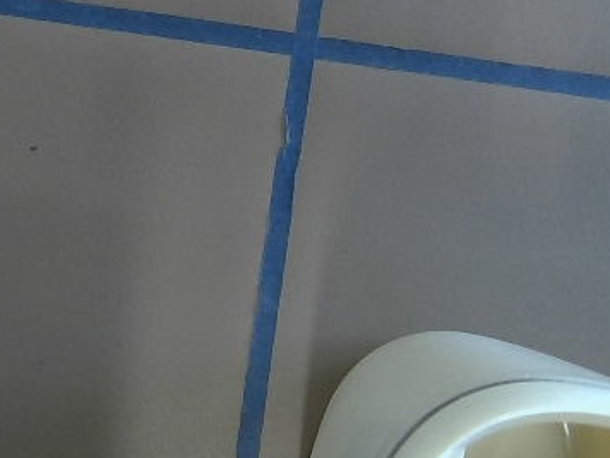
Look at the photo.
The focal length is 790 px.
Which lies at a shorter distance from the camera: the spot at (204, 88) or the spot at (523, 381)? the spot at (523, 381)
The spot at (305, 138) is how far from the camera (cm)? 34.3cm
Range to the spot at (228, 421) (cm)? 34.4cm
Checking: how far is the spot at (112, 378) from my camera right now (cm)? 33.7cm
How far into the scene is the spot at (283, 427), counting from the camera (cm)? 34.7cm
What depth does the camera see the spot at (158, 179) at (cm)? 33.6cm
